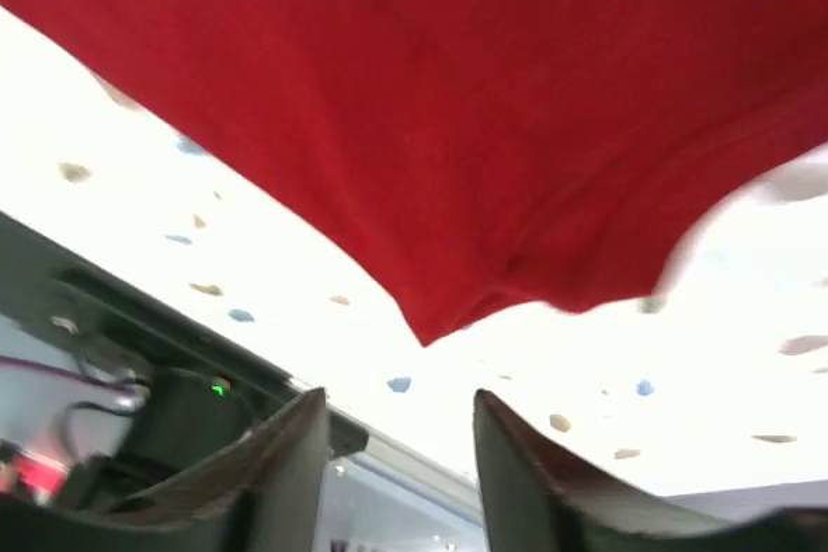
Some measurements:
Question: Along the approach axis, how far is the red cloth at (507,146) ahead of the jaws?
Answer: 54 mm

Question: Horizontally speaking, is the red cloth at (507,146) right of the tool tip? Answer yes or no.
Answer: Yes

